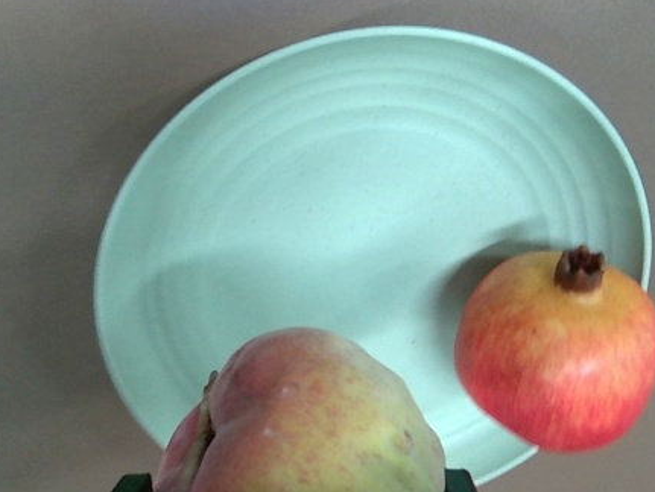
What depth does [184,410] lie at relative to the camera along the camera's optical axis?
10.25 inches

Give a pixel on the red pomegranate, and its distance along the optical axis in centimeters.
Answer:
[560, 353], 19.9 centimeters

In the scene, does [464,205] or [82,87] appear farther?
[464,205]

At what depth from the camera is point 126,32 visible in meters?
0.21

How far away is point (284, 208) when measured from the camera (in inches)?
9.37

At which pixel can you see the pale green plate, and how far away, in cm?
[345,184], 23.6 cm

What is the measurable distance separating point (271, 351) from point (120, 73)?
0.13 metres

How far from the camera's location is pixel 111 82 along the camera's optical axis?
21.5 centimetres

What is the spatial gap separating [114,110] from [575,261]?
0.17 meters

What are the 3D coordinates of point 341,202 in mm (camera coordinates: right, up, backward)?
(6, 17, -239)

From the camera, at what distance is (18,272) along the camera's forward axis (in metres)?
0.24

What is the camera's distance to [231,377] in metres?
0.14

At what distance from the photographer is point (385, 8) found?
21.4cm

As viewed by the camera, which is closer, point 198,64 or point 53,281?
point 198,64

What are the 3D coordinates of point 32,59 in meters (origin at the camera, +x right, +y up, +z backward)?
(-0.103, 0.065, -0.210)

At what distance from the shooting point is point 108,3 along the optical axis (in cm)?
20.4

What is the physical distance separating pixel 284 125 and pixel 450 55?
0.209 ft

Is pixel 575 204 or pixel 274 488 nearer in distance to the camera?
pixel 274 488

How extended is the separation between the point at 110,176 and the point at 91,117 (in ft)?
0.08
